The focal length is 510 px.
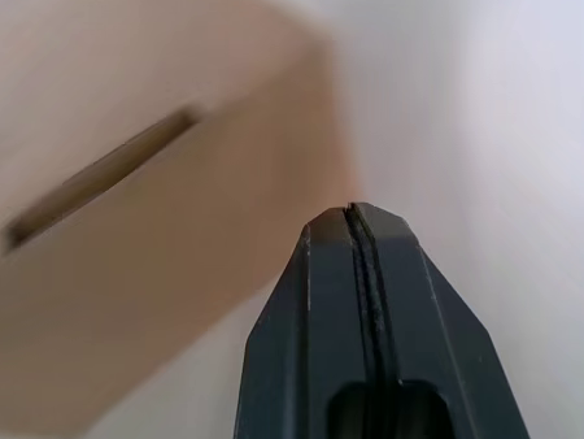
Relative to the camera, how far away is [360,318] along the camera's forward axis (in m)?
0.062

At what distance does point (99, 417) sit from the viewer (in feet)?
0.363

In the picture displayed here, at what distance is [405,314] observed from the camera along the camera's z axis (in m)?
0.062

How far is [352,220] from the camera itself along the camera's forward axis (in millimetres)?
83

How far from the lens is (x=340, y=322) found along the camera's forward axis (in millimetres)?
61

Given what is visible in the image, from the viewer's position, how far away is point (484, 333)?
0.065 metres

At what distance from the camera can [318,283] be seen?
67mm

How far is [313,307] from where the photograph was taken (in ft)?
0.208
